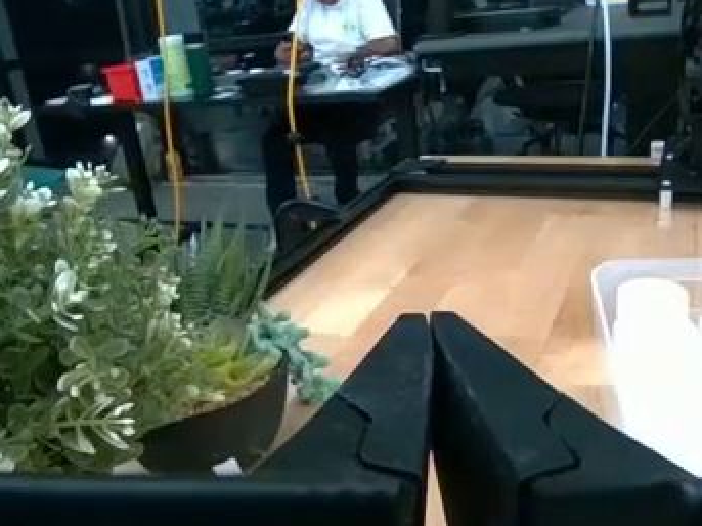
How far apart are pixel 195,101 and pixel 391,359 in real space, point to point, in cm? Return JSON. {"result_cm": 242.4}
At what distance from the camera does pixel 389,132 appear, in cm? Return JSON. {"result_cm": 275.9}
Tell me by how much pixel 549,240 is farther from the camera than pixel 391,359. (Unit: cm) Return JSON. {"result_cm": 55.0}
